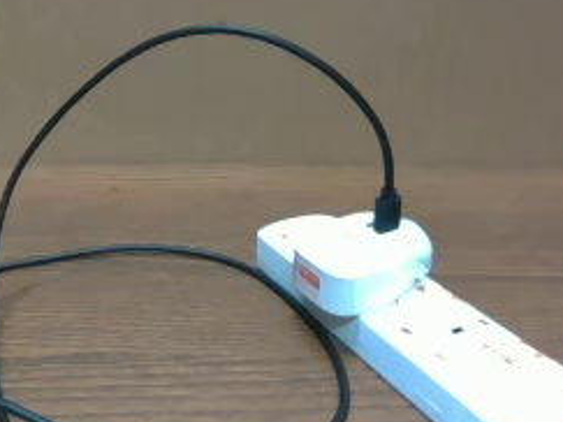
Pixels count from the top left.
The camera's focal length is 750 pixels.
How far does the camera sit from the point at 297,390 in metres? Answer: 0.391 m
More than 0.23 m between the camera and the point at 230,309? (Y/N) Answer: Y
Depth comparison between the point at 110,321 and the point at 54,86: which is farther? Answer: the point at 54,86
